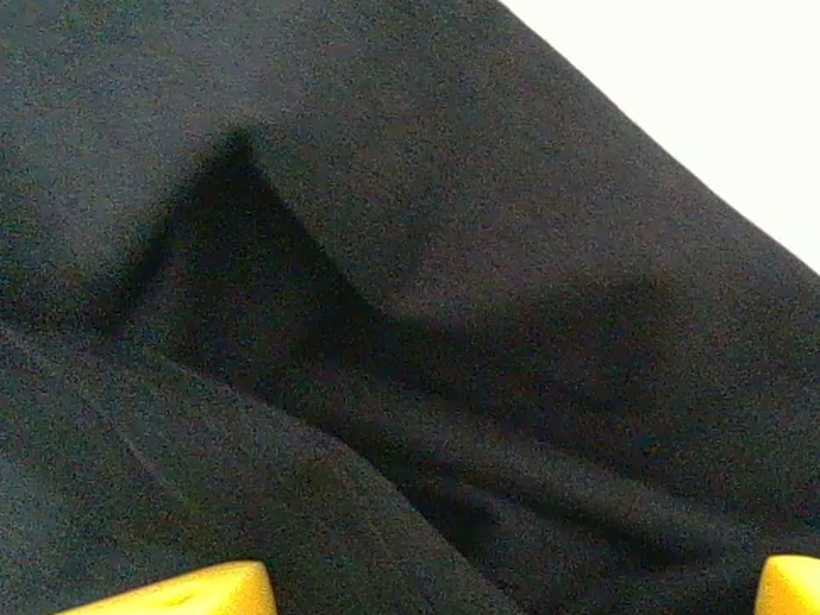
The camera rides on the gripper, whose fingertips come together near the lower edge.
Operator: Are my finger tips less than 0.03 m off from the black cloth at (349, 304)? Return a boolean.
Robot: False
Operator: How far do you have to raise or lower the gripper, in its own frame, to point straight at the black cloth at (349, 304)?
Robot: 0.031 m up
